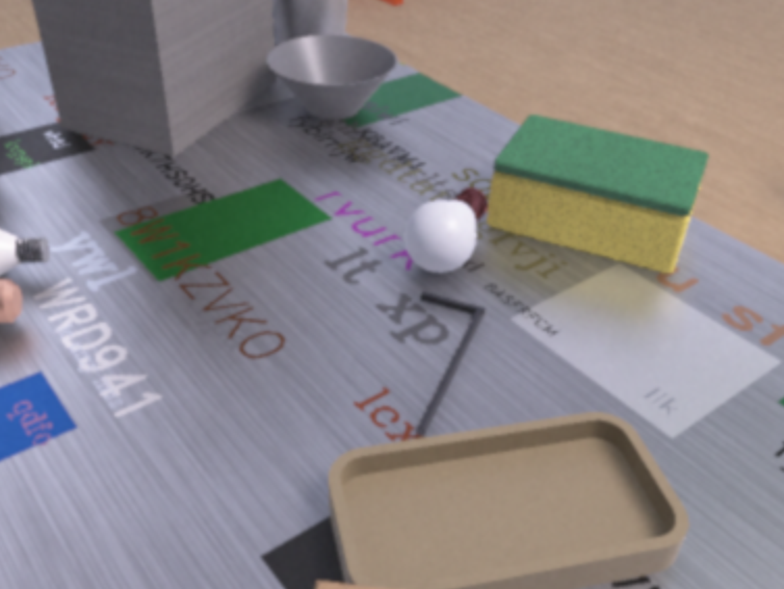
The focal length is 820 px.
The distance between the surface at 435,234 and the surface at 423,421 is 9.7 cm.
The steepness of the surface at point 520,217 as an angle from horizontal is 90 deg.
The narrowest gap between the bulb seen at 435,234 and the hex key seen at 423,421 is 1.3 cm.
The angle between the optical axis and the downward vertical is 53 deg.
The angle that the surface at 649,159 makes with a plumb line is 90 deg.
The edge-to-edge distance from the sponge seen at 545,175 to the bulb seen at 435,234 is 0.6 cm.
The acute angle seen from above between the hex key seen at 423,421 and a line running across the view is 69 deg.
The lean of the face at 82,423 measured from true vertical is 90 deg.
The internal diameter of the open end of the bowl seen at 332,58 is 7.8 cm.
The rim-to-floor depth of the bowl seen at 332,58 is 3.0 cm.
